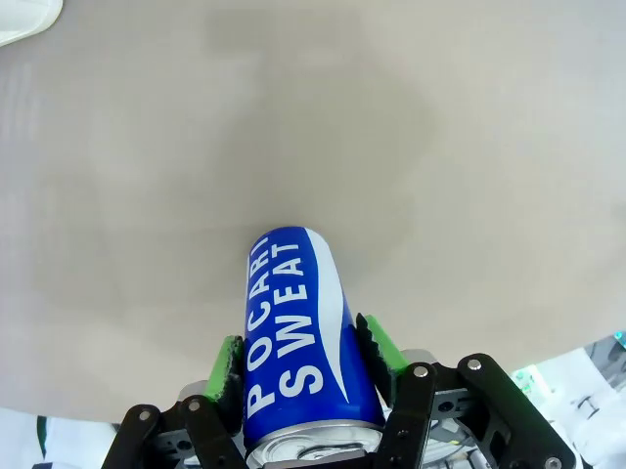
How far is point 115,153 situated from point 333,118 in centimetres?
12.1

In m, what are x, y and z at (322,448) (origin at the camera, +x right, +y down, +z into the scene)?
(0.002, 0.064, 0.096)

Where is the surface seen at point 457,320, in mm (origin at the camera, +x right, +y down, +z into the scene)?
(119, 66, 275)

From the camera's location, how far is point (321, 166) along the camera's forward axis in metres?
0.194

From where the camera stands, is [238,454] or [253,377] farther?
[253,377]

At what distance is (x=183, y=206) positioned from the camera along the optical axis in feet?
0.630

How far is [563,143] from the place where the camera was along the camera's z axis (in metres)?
0.208

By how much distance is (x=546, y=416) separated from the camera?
0.470 metres

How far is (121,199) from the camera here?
0.183 m

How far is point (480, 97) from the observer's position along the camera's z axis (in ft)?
0.607

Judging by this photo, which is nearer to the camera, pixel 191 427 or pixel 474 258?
pixel 191 427

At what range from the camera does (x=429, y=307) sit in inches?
10.28

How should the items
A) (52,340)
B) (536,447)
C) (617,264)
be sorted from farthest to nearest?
(617,264) > (52,340) > (536,447)

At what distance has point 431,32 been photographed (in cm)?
16.3

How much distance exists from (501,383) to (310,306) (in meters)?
0.077

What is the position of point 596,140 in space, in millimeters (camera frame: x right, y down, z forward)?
(224, -81, 210)

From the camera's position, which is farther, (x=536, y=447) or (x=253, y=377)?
(x=253, y=377)

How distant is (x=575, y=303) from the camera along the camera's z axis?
0.304 m

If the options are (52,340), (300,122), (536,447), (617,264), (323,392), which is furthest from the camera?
(617,264)

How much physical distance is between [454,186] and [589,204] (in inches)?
5.95

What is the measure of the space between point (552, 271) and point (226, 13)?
1.045 feet

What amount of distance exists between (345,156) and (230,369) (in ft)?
0.420

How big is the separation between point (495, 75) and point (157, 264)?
23.9cm
